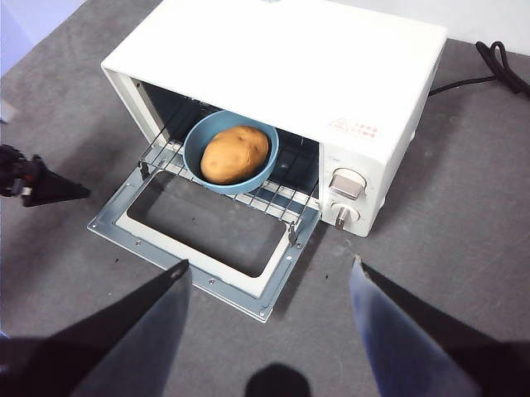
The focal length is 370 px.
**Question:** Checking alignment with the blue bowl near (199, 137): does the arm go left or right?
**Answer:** left

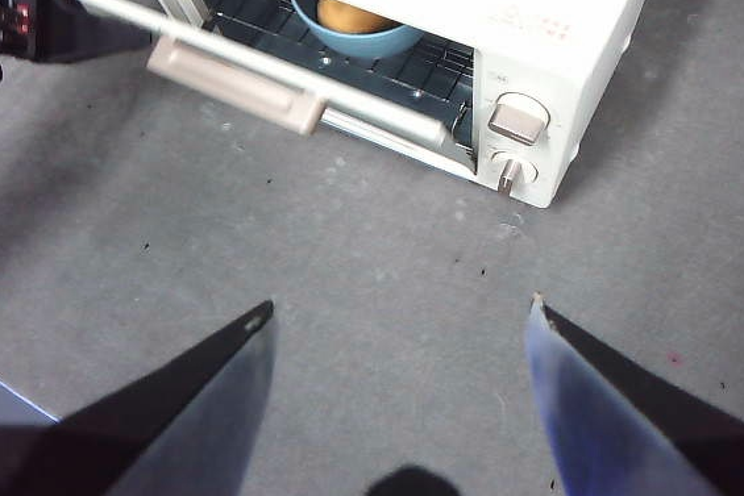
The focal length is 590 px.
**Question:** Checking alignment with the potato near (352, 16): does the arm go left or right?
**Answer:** left

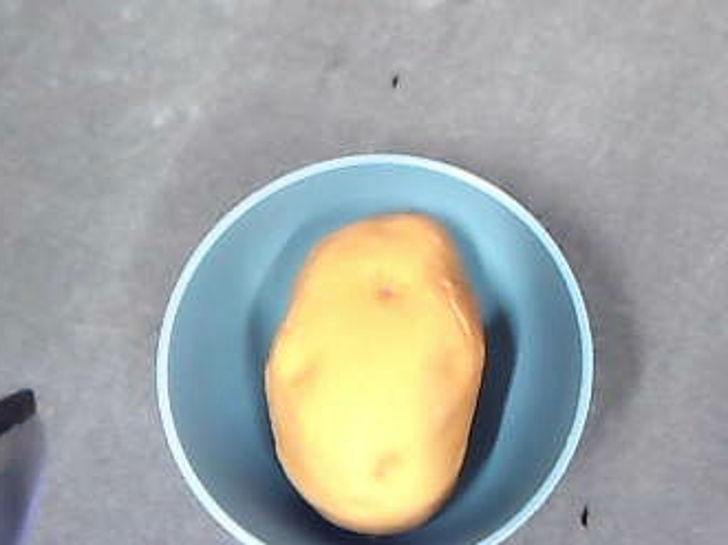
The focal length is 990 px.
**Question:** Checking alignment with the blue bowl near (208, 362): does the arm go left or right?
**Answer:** left

